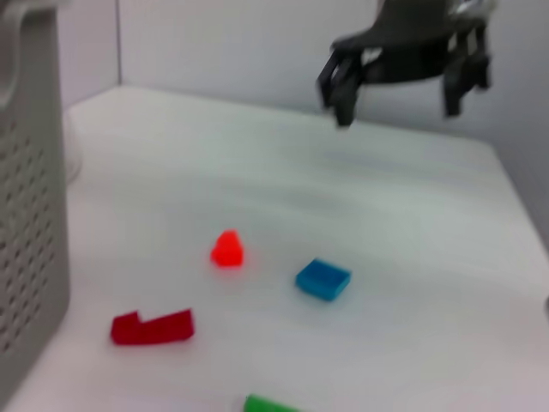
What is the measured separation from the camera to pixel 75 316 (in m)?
0.339

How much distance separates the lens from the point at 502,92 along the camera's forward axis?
781 mm

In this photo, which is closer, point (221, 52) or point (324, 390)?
point (324, 390)

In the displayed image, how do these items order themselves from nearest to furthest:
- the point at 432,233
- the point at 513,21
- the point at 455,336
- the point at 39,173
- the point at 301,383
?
the point at 39,173 < the point at 301,383 < the point at 455,336 < the point at 432,233 < the point at 513,21

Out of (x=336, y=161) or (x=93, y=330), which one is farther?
(x=336, y=161)

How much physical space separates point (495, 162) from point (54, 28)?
60.2 centimetres

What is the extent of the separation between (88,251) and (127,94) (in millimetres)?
464

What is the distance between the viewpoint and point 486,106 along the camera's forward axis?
31.20 inches

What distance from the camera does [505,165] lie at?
0.821 m

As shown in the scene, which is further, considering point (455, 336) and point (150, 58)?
point (150, 58)

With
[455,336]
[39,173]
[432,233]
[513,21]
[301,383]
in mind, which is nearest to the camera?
[39,173]

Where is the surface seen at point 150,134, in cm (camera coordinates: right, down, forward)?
(-15.1, -9.6, 66.5)

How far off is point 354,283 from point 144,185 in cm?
24.1

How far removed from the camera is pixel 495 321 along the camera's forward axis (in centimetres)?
37.8

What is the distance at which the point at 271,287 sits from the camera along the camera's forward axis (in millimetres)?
388

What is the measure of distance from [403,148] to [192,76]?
0.356 metres

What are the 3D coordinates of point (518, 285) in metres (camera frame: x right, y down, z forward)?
(0.201, 0.061, 0.426)

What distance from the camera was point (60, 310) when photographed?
1.028ft

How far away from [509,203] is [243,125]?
1.168ft

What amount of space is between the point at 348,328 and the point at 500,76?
1.894 feet

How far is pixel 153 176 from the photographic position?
548 mm

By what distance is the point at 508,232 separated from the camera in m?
0.512

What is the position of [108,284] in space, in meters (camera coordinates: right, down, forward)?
(-0.114, 0.053, 0.372)
